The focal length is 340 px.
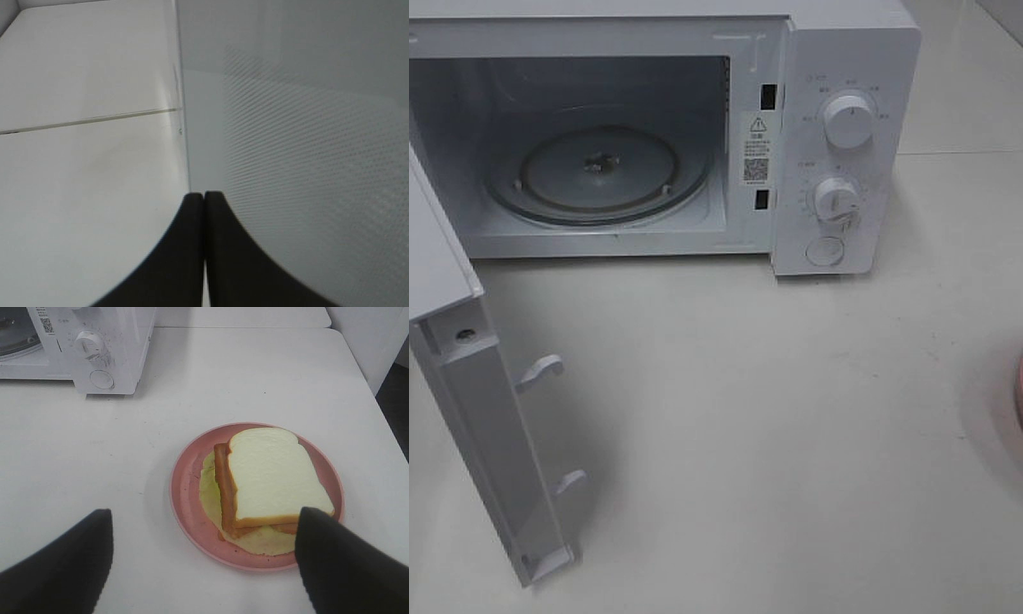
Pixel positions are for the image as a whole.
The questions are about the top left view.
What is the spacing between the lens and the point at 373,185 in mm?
153

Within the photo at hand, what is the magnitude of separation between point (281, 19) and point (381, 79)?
50mm

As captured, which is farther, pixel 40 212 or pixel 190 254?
pixel 40 212

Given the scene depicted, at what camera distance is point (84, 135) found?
487mm

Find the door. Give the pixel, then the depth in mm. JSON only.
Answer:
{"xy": [303, 127], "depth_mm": 170}

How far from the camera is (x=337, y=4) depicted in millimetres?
130

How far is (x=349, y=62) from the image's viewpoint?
0.449 ft

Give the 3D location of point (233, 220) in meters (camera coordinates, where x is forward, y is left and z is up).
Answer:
(0.098, -0.008, -0.019)

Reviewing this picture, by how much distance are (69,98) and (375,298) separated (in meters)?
0.52

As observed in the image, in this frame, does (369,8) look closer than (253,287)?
No

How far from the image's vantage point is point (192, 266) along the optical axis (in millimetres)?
77

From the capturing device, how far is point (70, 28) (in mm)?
828

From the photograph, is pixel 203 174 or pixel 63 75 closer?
pixel 203 174

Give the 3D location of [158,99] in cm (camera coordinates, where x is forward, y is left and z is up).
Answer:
(55.2, 7.5, 8.7)

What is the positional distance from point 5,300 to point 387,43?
13.20 inches

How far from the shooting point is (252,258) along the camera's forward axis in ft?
0.26

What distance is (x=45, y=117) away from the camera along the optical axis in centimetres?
52.1

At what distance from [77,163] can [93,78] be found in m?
0.23
